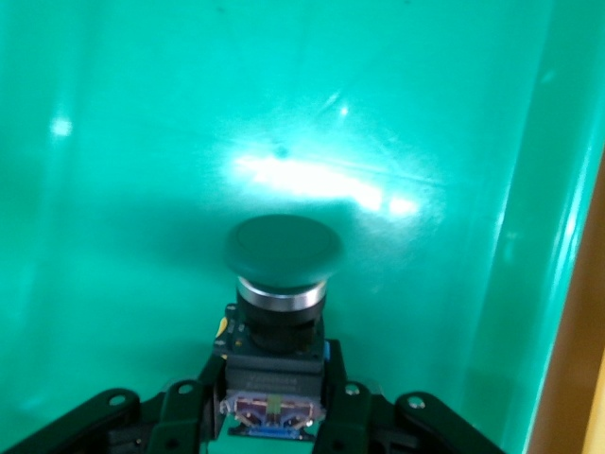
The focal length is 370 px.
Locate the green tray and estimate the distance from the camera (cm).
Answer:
[142, 142], 17.0 cm

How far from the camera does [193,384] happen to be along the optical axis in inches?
4.76

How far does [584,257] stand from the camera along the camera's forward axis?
6.57 inches

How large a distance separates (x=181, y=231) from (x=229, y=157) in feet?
0.136

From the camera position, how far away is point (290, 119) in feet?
0.553

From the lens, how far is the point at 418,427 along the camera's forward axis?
0.099 meters

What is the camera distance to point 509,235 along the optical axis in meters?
0.166

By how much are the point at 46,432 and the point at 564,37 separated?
0.237 m

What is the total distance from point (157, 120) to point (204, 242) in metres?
0.061

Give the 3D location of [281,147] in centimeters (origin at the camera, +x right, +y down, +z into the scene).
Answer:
(-1.1, -3.8, 16.9)

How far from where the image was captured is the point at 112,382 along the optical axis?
17.7 centimetres

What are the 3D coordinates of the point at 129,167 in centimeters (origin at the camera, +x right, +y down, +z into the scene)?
(-8.2, -2.8, 17.0)

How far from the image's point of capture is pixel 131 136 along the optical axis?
169 millimetres

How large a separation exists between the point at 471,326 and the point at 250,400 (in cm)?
11.0

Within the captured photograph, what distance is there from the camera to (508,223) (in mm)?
167

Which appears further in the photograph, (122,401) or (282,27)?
(282,27)
